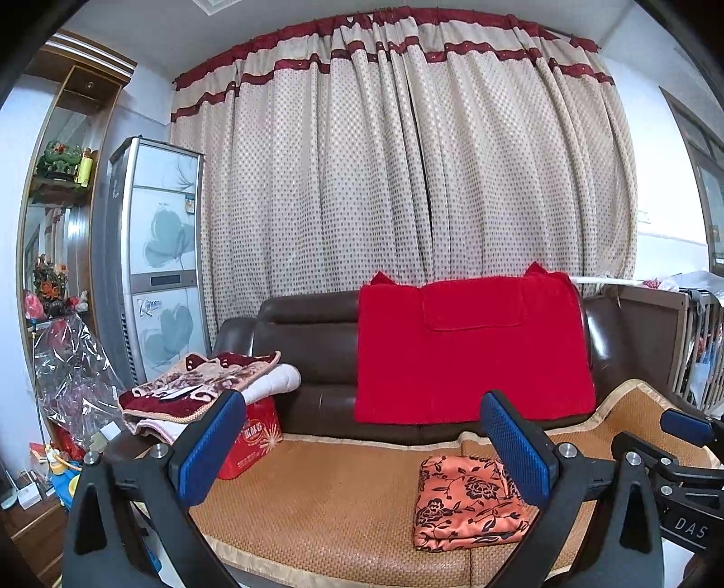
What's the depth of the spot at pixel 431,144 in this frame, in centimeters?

101.8cm from the camera.

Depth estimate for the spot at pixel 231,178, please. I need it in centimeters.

Its depth is about 123.5cm.

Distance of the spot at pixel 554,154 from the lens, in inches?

Around 35.6in.

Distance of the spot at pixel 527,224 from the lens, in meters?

Close to 1.003m.

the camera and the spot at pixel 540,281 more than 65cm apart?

Yes.

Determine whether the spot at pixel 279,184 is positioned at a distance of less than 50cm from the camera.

No.

